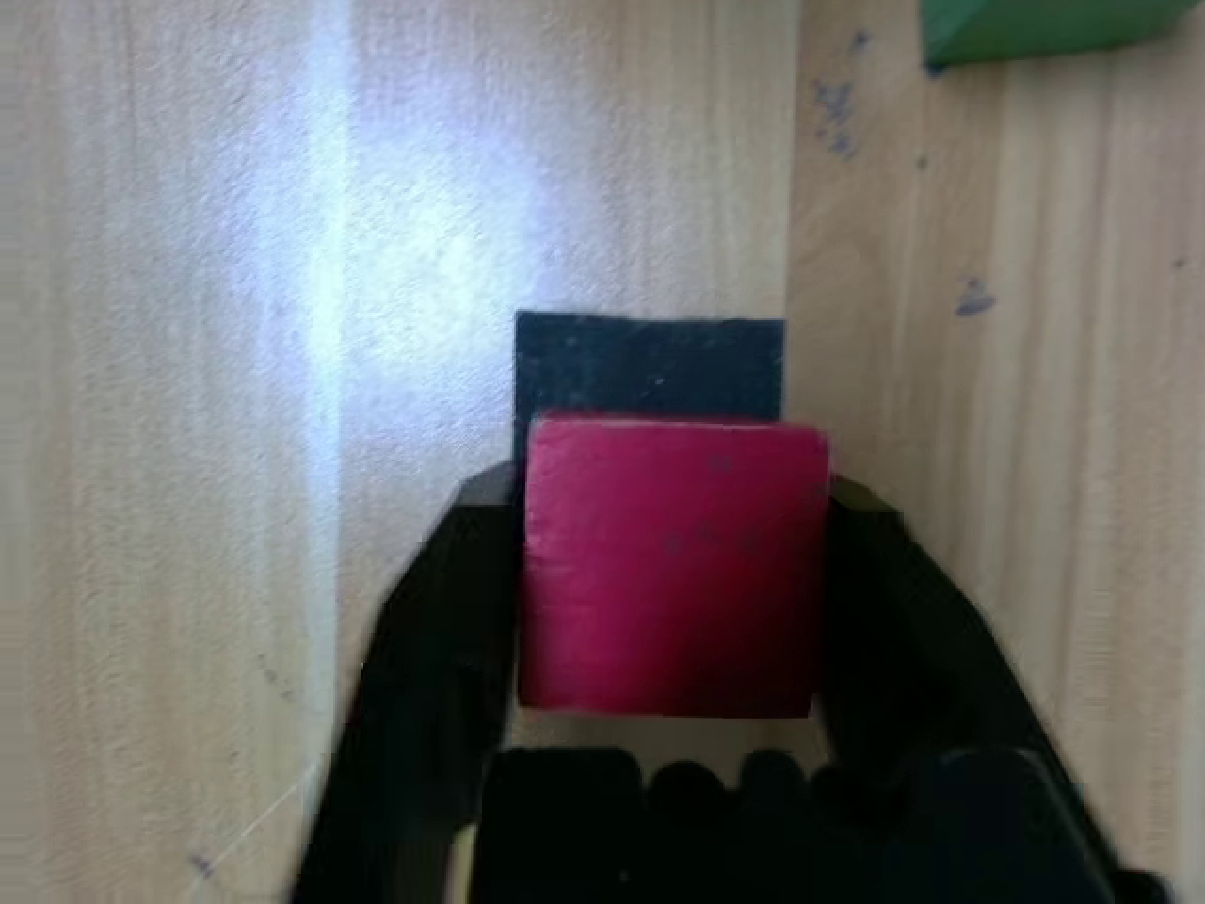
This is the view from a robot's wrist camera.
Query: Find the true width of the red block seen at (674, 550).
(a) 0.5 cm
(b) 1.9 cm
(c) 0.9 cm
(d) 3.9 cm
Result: d
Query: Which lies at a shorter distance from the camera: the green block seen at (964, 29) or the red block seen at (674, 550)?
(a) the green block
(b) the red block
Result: b
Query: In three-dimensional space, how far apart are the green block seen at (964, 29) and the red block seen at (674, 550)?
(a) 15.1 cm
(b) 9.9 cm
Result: b
